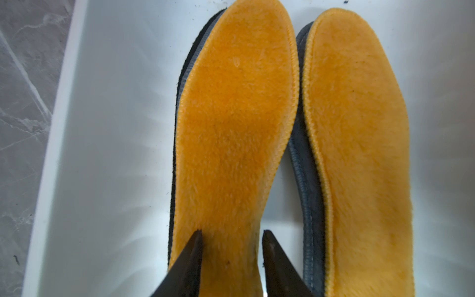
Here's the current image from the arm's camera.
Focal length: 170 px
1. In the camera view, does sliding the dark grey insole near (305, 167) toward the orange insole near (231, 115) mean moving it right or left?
Left.
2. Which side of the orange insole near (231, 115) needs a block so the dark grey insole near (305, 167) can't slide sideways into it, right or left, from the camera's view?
Right.
